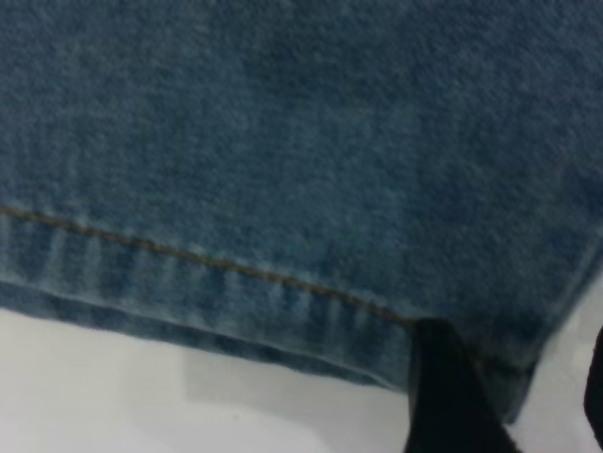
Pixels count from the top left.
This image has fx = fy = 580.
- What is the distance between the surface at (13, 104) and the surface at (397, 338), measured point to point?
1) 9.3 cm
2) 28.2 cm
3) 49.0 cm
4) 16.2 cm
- 1
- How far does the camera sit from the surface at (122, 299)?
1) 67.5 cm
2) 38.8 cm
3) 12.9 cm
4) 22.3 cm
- 3
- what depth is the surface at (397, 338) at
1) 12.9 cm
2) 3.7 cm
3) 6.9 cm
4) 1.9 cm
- 1
